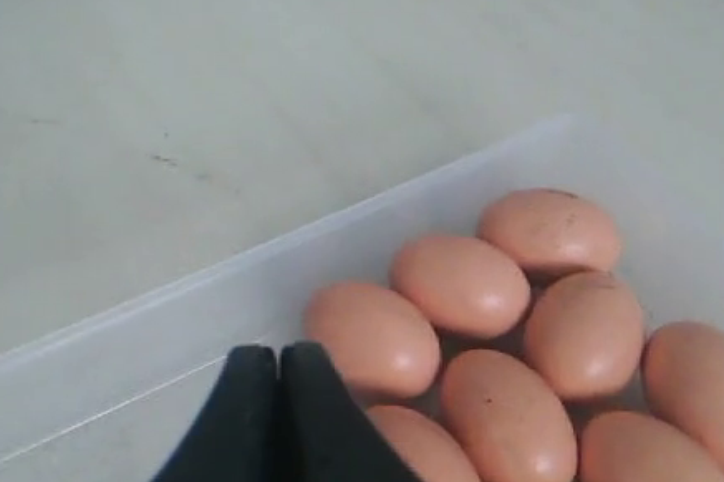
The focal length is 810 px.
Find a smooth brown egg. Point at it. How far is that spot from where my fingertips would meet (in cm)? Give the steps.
Where the fingertips would meet: pixel (275, 406), depth: about 12.0 cm
Smooth brown egg: pixel (473, 292), depth: about 32.5 cm
Ahead = object depth - fingertip depth = 32.5 - 12.0 = 20.5 cm
Right of the fingertips: about 8.1 cm
Down from the fingertips: about 1.2 cm
Total distance = sqrt(ahead^2 + right^2 + down^2) = sqrt(20.5^2 + 8.1^2 + 1.2^2) = 22.1 cm
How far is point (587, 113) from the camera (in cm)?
45.9
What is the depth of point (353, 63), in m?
0.49
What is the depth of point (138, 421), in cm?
34.2
